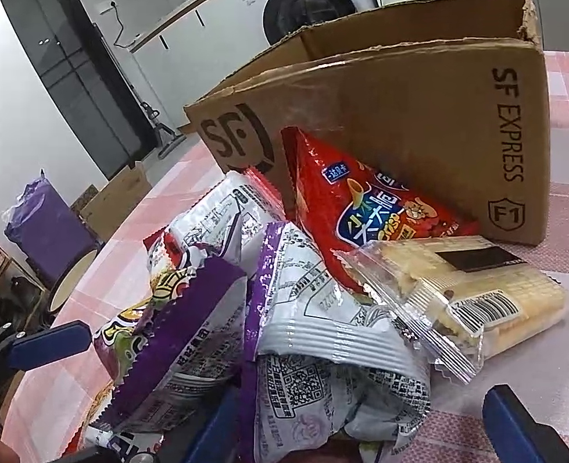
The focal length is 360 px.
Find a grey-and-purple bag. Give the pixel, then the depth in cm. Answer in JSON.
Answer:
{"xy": [323, 355], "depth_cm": 9.1}

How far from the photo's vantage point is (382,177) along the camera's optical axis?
163mm

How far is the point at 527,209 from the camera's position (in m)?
0.132

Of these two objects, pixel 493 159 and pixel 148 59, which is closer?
pixel 493 159

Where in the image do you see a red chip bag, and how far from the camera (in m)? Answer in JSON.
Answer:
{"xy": [364, 209], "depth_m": 0.144}

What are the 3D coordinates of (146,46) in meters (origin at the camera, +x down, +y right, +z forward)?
(-1.422, -1.103, 2.322)

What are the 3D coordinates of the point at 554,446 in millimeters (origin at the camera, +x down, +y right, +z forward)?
(49, 63, 55)

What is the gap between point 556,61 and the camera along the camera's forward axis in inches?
11.95

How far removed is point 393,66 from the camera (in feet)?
0.416

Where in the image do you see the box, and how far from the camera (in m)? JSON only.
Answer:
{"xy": [404, 99], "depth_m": 0.135}

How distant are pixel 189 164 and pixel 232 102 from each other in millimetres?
350

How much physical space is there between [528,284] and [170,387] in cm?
12.7

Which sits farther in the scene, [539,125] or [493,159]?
[493,159]

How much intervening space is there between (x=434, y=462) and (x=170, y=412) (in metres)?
0.095

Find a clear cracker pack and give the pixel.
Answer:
(468,291)

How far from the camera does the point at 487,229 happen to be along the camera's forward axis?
154 millimetres

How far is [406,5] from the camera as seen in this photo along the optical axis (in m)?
0.233

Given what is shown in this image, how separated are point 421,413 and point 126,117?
2.936 meters

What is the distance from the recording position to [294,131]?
14.8 centimetres

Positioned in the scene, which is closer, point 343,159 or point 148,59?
point 343,159

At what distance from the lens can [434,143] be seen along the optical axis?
142 mm
